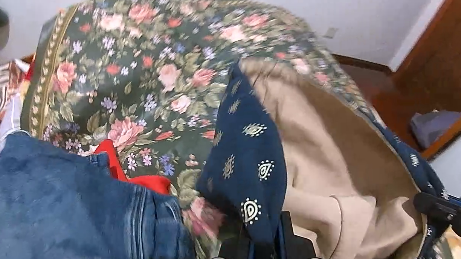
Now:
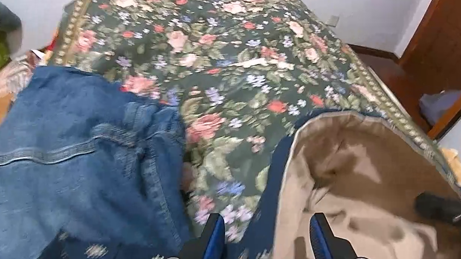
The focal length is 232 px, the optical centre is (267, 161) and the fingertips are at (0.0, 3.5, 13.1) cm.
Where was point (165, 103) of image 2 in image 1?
[159, 173]
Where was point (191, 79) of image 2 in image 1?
[186, 145]
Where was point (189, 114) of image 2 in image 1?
[187, 187]
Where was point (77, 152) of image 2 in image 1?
out of view
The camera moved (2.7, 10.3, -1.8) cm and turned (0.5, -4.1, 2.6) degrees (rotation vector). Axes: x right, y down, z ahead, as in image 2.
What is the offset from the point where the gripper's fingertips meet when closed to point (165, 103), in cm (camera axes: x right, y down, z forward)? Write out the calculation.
In image 1: (159, 173)
Lens distortion: too large to triangulate
Estimated depth ≈ 29.7 cm
Right of the camera ≈ -14.3 cm
Down from the camera ≈ -8.1 cm
From the fingertips = (right, down, depth) − fingertips = (-14.3, -8.1, 29.7) − (0.0, 3.5, 13.1) = (-14.3, -11.6, 16.6) cm
Would closing now pinch that exact spot? no
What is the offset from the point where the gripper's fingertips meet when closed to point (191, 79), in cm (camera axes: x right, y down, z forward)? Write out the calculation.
In image 1: (186, 145)
Lens distortion: too large to triangulate
Estimated depth ≈ 30.7 cm
Right of the camera ≈ -11.0 cm
Down from the camera ≈ -11.7 cm
From the fingertips = (right, down, depth) − fingertips = (-11.0, -11.7, 30.7) − (0.0, 3.5, 13.1) = (-11.0, -15.2, 17.6) cm
Would closing now pinch that exact spot? no
